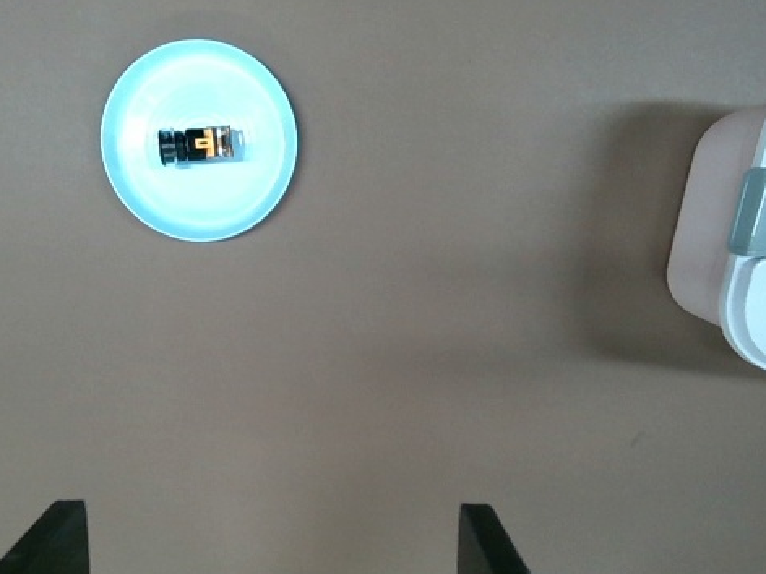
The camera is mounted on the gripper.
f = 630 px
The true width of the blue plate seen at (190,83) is 0.18 m.
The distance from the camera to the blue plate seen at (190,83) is 0.59 m.
